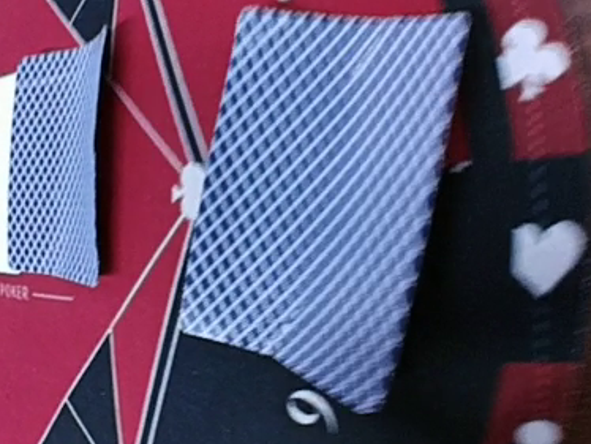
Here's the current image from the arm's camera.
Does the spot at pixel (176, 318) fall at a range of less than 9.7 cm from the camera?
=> no
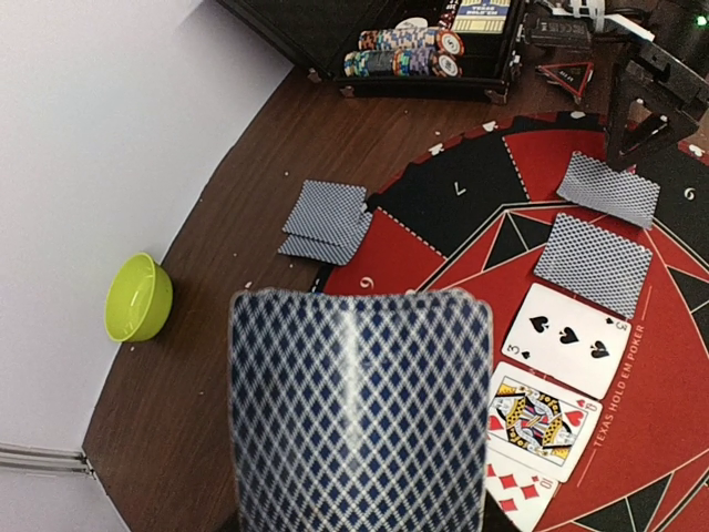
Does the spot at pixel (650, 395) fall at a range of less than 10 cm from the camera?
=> no
